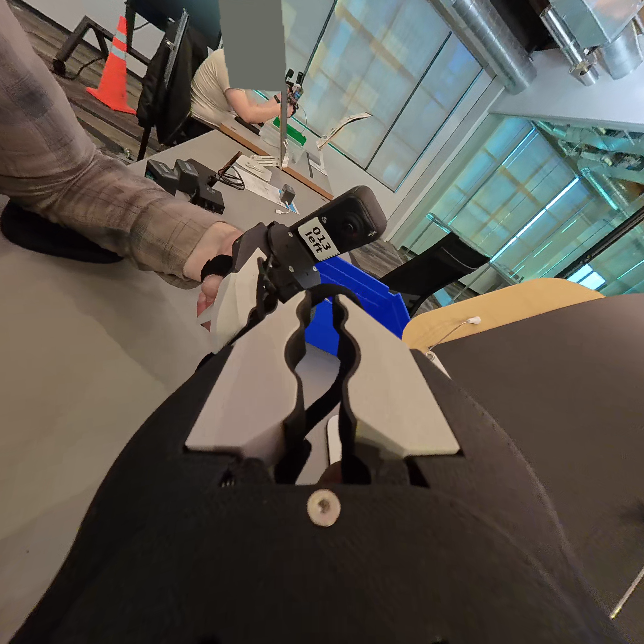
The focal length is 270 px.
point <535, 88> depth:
3.50 m
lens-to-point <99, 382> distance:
0.27 m
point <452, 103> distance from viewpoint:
4.27 m
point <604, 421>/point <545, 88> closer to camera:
point <604, 421>
